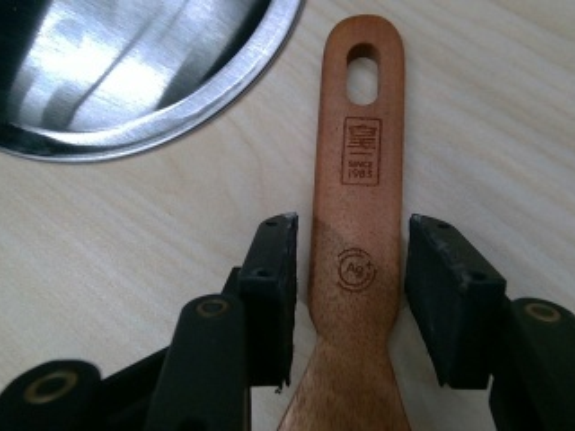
how about the spatula seen at (360, 162), is it farther than 8 inches from the camera
nope
How far is the surface at (51, 36) from me, looking through this camera? Give it in inches. Tell me briefly.
The camera is 5.4 inches from the surface at (51, 36).
Range to the surface at (363, 146)? Give it in inches. Tell me briefly.
4.6 inches.
what depth is the surface at (38, 282) at
Give it in inches. Tell me briefly.
5.1 inches or so.
What is the direct line distance between the surface at (56, 304) and the surface at (38, 282)? Give it in inches. Tell me briefly.
Estimated: 0.4 inches.
Give the 3D distance separating the spatula seen at (360, 162) and the surface at (430, 27). Give it in inches. Tell me briefly.
They're about 2.1 inches apart.
From the surface at (51, 36), how far is the surface at (270, 117)? Give it in inches. Tell me briefly.
Close to 3.2 inches.
